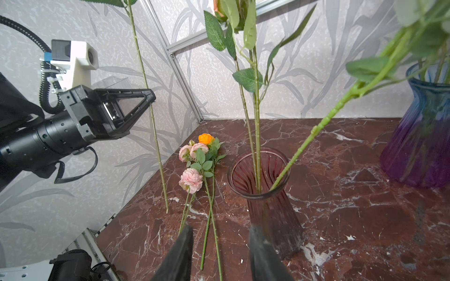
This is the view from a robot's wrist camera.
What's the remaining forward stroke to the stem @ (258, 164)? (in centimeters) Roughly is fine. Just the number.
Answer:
16
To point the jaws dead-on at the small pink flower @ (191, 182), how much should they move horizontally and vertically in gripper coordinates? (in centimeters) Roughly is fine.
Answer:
8 left / 23 down
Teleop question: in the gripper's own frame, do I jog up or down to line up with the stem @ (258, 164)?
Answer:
down
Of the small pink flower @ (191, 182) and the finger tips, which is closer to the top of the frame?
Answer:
the small pink flower @ (191, 182)
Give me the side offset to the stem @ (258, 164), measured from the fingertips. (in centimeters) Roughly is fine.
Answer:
7 right
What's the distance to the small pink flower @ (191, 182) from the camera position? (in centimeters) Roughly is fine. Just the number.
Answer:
49
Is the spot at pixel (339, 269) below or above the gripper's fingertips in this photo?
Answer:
below
